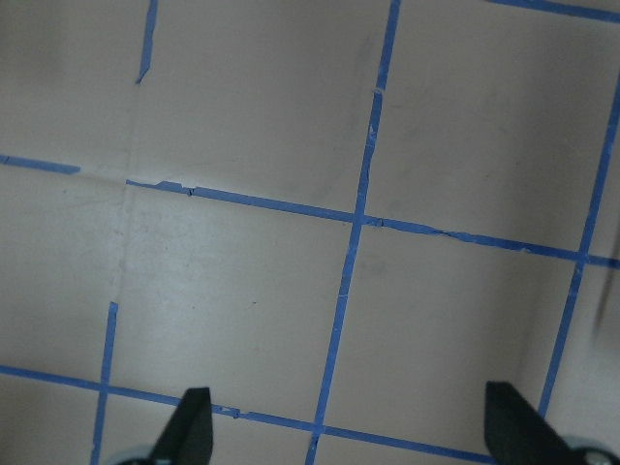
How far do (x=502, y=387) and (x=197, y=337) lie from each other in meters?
0.414

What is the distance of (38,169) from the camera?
48.6 cm

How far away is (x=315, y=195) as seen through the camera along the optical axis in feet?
1.566

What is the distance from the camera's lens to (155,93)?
0.472 m

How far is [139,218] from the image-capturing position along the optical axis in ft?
1.600

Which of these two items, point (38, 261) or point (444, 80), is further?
point (38, 261)

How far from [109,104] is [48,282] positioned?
0.684 feet

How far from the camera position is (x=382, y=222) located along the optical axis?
47.7 centimetres

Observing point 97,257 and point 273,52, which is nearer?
point 273,52

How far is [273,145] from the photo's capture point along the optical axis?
473mm

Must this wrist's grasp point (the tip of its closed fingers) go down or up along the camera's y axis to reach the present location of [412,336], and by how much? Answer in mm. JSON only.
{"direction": "down", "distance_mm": 55}

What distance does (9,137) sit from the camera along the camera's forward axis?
0.484m

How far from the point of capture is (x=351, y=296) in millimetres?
488

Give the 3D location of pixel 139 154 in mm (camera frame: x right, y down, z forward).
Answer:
(-184, -83, 480)

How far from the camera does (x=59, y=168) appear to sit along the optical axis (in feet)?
1.591

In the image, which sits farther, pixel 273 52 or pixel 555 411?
pixel 555 411

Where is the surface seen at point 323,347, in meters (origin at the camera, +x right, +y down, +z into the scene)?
(0.012, 0.126, 0.496)

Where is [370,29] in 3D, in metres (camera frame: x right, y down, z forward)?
(0.059, -0.206, 0.456)

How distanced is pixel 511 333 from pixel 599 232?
139mm

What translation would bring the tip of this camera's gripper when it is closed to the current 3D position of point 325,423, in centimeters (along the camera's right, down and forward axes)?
(0.4, 15.7, 34.5)

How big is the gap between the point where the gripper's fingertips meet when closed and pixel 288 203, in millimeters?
333

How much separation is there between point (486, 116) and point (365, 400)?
330 mm

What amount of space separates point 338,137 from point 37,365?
1.397 feet

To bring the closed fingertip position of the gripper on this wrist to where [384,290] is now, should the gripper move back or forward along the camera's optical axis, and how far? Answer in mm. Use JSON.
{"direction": "forward", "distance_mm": 325}

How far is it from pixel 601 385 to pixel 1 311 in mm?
670
